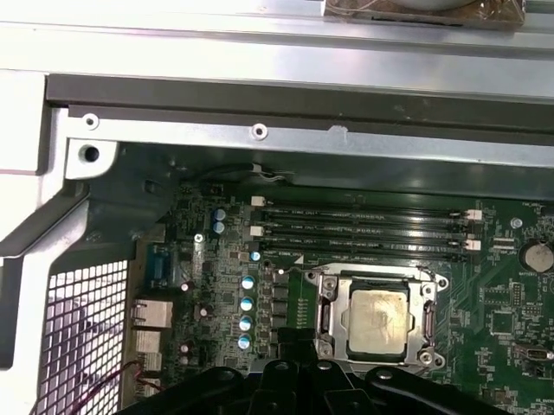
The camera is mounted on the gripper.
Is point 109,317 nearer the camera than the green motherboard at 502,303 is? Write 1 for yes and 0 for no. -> 1
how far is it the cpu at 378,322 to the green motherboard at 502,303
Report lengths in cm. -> around 9.3 centimetres
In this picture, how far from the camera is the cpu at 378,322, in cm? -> around 23.6 centimetres
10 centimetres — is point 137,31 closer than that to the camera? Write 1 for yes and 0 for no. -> 0
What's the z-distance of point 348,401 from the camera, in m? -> around 0.090 metres
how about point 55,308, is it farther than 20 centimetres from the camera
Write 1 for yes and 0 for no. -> 0
